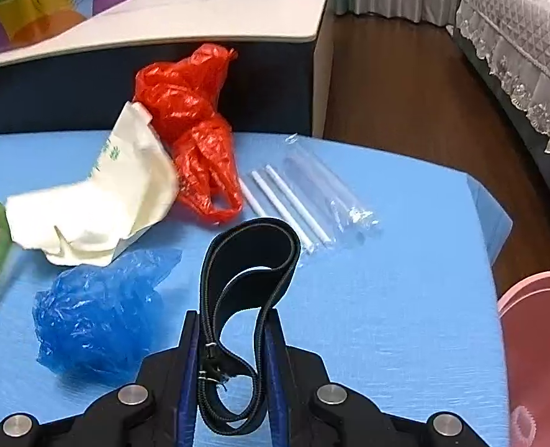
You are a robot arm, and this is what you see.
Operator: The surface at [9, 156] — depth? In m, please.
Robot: 0.35 metres
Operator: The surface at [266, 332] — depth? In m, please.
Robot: 0.11 metres
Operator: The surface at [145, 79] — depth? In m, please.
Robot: 0.26 metres
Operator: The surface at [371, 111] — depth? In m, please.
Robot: 1.03 metres
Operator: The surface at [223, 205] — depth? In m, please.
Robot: 0.27 metres
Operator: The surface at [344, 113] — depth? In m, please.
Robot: 1.02 metres
